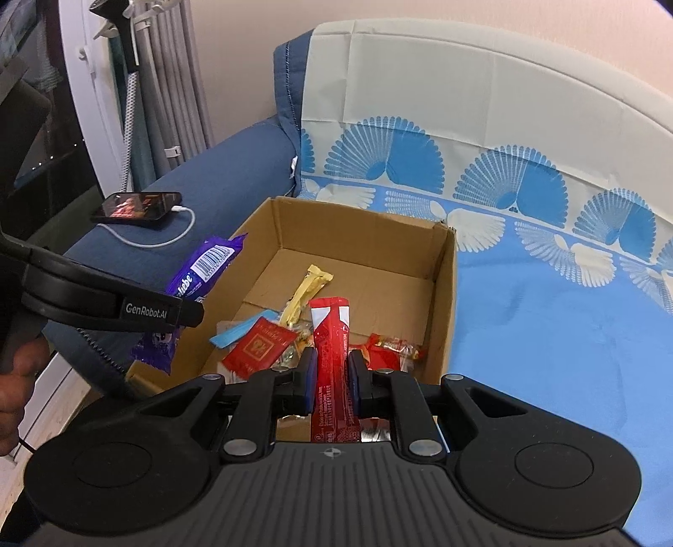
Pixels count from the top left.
depth to the surface at [369, 345]	37.2cm.
distance to the surface at [197, 150] minus distance to the surface at [144, 180]	16.1cm.
the surface at [353, 319] camera depth	42.6cm.
sensor-to-surface at [306, 343] distance	36.9cm.
viewer distance to the surface at [152, 188]	47.1cm.
